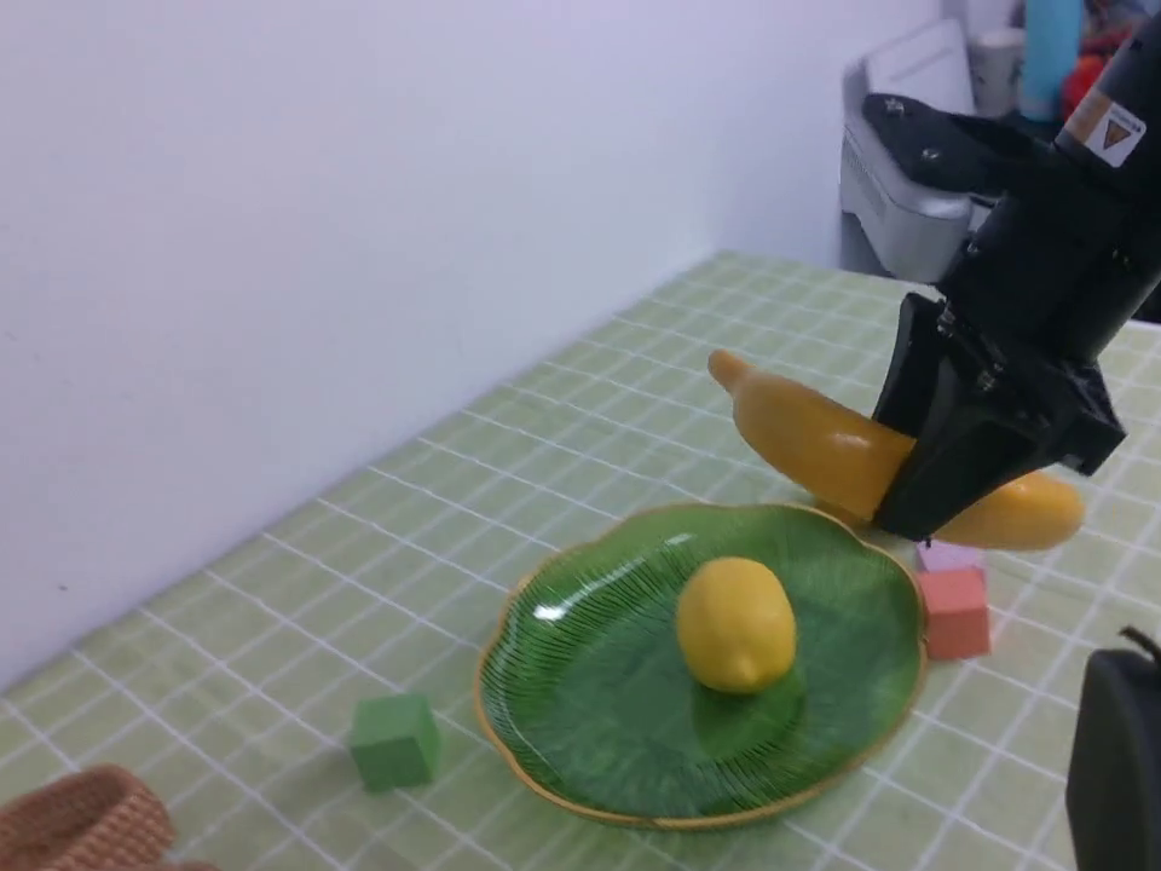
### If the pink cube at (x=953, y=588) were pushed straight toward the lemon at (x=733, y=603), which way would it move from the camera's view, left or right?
left

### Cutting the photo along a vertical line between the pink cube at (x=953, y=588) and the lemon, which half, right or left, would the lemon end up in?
left

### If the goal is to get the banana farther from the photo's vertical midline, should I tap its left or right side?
left

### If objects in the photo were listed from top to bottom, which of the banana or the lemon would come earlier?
the banana

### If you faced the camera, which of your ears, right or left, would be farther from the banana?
right

